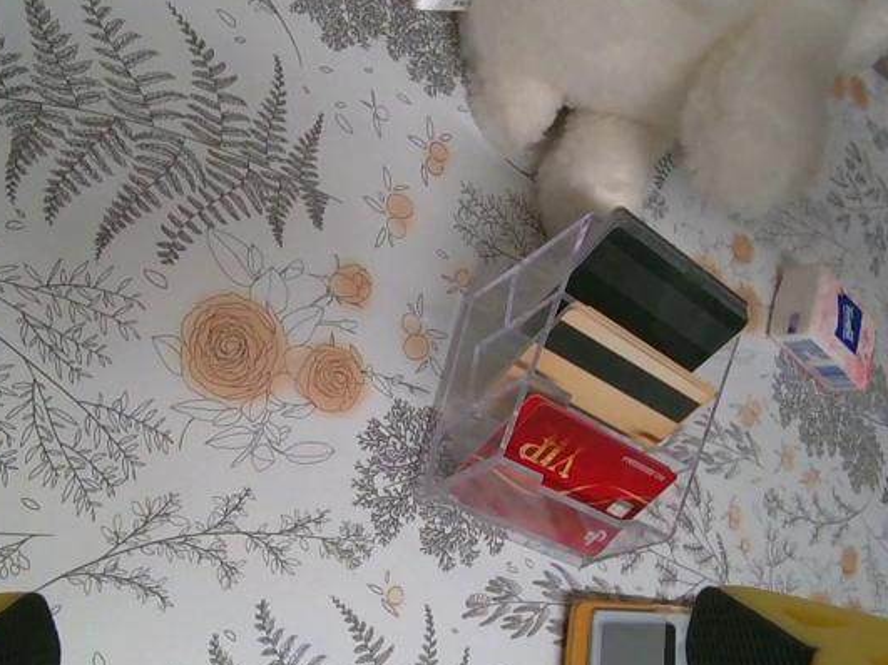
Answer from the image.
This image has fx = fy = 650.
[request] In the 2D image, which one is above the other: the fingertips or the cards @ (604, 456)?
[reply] the cards @ (604, 456)
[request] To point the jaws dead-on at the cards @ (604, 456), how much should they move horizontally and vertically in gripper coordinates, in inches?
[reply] right 3.9 inches / down 2.9 inches
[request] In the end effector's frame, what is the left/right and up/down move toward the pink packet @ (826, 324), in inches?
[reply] right 11.2 inches / down 2.7 inches
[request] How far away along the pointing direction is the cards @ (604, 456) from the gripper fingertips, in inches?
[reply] approx. 6.2 inches
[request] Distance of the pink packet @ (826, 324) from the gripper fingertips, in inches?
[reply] approx. 16.5 inches
